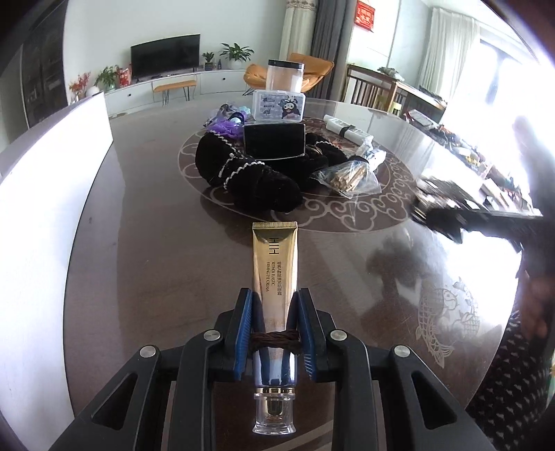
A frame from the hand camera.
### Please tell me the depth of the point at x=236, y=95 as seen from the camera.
about 2.310 meters

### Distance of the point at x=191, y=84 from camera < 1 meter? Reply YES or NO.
NO

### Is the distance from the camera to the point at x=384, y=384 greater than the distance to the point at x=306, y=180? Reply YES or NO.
NO

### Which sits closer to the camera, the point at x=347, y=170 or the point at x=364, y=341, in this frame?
the point at x=364, y=341

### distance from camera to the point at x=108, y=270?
about 0.131 meters

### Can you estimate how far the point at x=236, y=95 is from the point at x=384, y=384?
about 3.036 meters

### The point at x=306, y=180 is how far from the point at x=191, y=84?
about 2.522 meters

